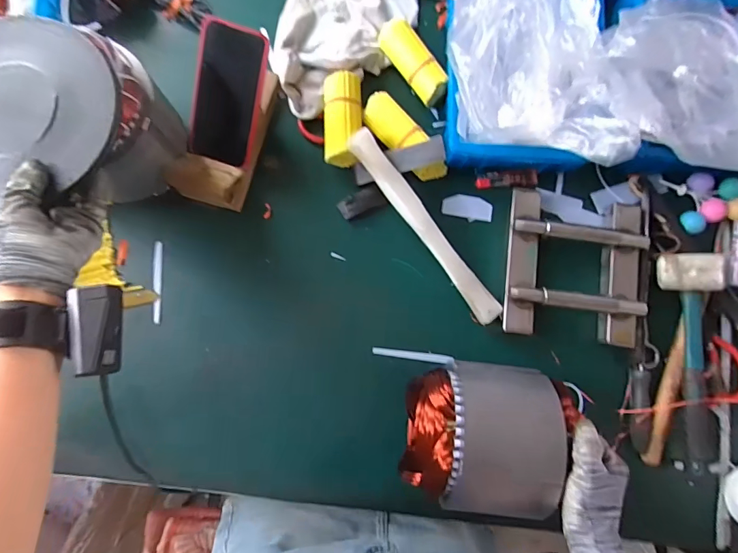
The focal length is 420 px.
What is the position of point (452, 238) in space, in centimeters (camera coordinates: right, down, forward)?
(12.5, -5.8, 62.9)

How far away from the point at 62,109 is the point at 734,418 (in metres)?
0.87

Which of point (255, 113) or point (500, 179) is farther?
point (500, 179)

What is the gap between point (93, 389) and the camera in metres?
0.53

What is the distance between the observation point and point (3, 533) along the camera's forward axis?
26.0cm

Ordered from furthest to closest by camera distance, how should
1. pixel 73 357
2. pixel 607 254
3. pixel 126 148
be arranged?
pixel 607 254 > pixel 126 148 > pixel 73 357

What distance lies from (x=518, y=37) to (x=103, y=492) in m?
1.04

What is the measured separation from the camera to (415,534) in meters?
0.56

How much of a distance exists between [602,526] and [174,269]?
562 mm

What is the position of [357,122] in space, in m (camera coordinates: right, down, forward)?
(-0.016, -0.206, 0.565)

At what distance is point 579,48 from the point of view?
1.575 ft

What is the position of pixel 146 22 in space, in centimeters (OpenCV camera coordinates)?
(-32.5, -37.1, 61.6)

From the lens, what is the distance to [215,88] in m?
0.57

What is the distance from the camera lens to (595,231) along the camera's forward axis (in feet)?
1.77

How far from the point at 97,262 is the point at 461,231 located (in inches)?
19.54

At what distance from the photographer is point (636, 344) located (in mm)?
547

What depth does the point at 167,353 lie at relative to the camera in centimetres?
55.4

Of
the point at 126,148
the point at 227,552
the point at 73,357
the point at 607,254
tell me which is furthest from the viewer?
the point at 607,254

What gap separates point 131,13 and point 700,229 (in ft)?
2.78

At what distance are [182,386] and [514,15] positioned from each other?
62.3 cm

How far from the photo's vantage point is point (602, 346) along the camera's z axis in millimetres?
564

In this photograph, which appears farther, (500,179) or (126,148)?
(500,179)
